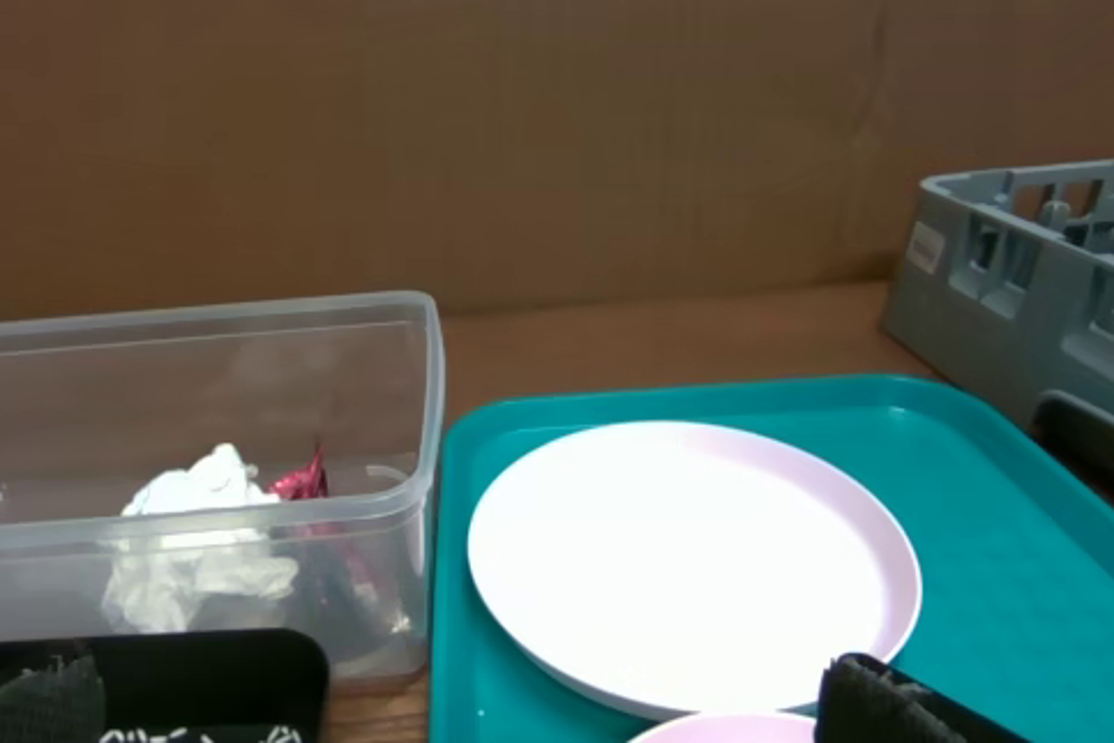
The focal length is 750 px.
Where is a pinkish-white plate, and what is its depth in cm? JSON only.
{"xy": [695, 564], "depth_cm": 33.8}
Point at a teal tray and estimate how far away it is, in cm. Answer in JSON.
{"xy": [1052, 644], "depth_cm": 28.9}
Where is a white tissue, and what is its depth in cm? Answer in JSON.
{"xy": [176, 568], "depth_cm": 25.2}
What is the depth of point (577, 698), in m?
0.286
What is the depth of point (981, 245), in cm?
44.8
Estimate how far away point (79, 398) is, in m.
0.419
